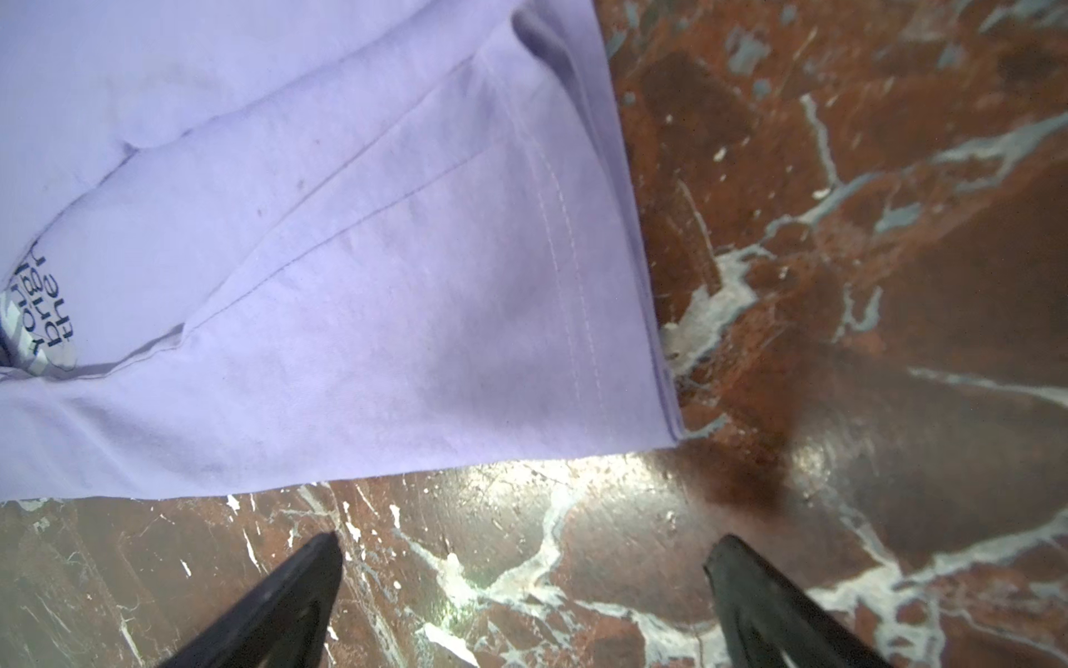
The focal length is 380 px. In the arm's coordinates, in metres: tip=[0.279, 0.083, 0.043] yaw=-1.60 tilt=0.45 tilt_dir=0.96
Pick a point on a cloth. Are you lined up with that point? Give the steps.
Cloth: pixel (335, 284)
Where the gripper would land: (556, 474)
Error right in the picture ≈ -0.081 m
Error up in the picture ≈ 0.057 m
Picture right, in the arm's axes = (cos(yaw), sin(yaw)) = (cos(-1.60), sin(-1.60)) = (-0.029, -1.000)
Picture up, in the arm's axes = (-sin(yaw), cos(yaw)) = (1.000, -0.029)
Move = error right × picture right + error up × picture up = -0.081 × (-0.029, -1.000) + 0.057 × (1.000, -0.029) = (0.059, 0.079) m
Target = tip + move = (0.279, 0.083) + (0.059, 0.079) = (0.338, 0.162) m
Distance to move = √(0.059² + 0.079²) = 0.099 m
Lined up (within 0.02 m)? 0.099 ≥ 0.02, so no
